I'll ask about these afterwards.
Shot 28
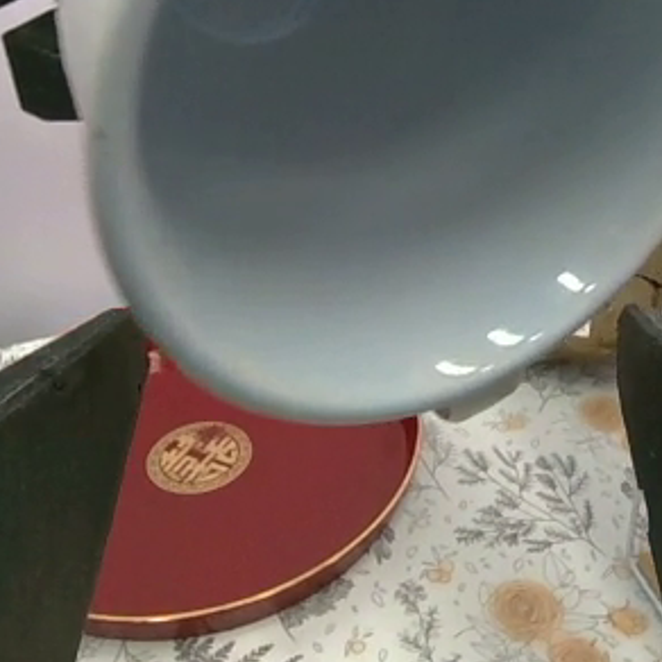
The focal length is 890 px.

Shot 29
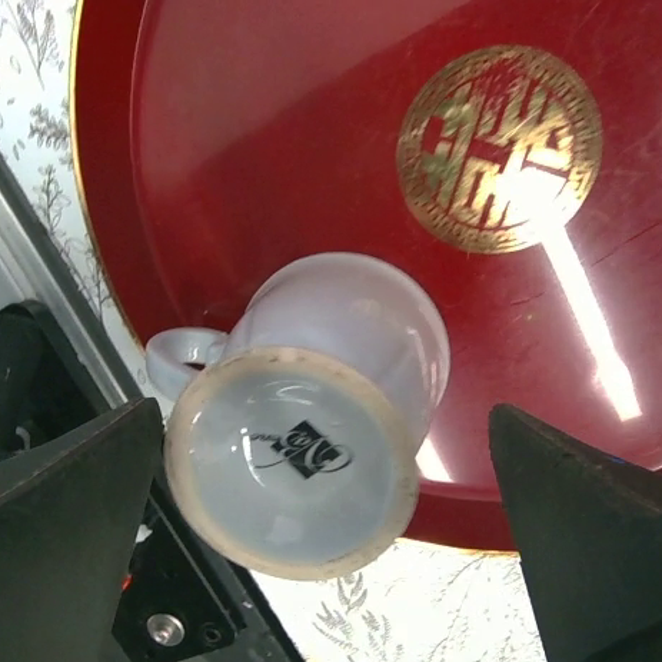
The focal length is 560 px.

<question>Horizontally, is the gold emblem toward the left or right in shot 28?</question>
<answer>left</answer>
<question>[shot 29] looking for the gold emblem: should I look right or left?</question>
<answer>right</answer>
